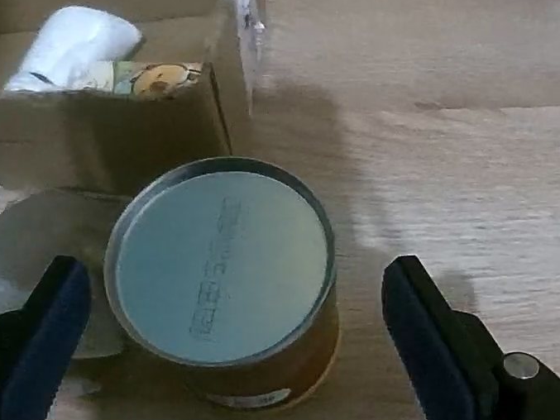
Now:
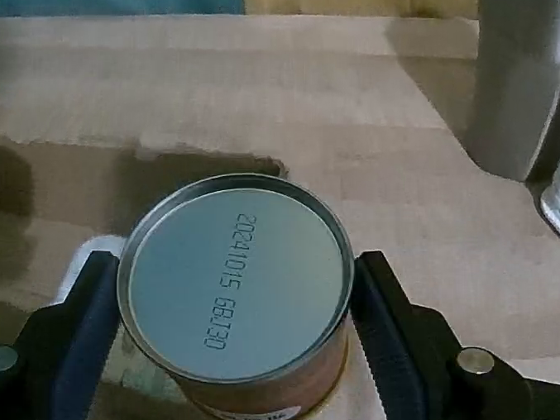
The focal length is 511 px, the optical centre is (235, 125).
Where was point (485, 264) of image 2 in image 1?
[493, 20]
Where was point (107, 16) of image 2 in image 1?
out of view
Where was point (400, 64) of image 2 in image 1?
out of view
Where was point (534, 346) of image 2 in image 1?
out of view
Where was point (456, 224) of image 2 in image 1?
out of view
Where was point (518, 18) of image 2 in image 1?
out of view
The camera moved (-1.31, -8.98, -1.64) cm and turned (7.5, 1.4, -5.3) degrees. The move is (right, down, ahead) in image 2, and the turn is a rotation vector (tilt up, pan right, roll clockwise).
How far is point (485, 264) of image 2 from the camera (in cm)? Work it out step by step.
Match in image 1: (493, 20)
Lens distortion: too large to triangulate
Depth by eye: about 25.8 cm
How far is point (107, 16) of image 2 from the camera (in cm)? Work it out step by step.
Match in image 1: out of view, so can't triangulate
Depth by eye: about 53.2 cm
